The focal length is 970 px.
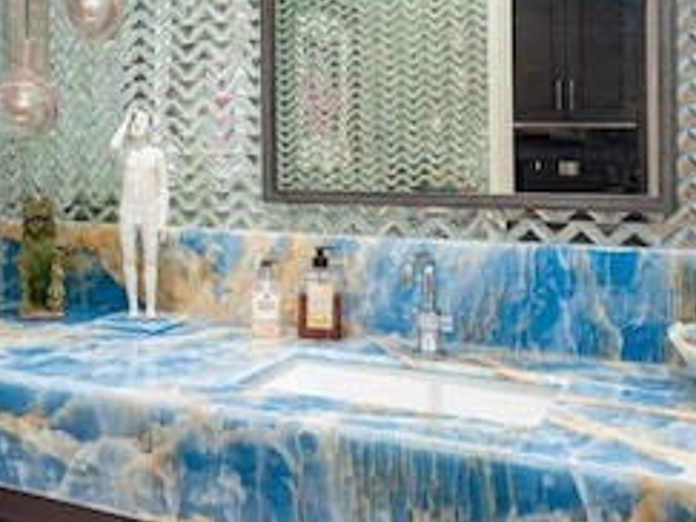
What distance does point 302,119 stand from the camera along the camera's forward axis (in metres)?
2.12

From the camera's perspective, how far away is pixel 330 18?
6.82 ft

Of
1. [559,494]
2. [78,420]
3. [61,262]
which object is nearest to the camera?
[559,494]

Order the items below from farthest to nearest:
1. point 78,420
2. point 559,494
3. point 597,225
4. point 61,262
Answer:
point 61,262, point 597,225, point 78,420, point 559,494

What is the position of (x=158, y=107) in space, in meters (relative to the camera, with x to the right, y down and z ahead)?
(-0.45, -0.36, 2.25)

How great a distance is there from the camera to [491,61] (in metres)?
1.95

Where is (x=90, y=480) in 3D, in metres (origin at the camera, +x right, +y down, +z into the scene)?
(-0.42, 0.35, 1.53)

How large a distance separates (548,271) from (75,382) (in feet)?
2.97

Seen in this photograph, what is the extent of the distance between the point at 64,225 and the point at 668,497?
160 cm

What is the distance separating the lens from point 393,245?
80.5 inches

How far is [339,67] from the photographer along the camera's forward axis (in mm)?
2081

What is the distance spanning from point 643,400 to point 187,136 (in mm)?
1143

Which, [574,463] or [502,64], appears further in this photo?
[502,64]

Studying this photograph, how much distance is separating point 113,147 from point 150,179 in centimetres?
13

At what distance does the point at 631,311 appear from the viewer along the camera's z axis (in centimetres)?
186

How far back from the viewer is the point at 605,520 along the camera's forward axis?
4.07ft

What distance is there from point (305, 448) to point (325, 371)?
1.54 feet

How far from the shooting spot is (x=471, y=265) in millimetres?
1976

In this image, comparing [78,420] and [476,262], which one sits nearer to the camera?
[78,420]

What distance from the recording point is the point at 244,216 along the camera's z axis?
7.22ft

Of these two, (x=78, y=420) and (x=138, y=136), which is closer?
(x=78, y=420)

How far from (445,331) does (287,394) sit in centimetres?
49

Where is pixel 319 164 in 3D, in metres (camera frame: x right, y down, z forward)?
(-0.07, -0.21, 2.11)
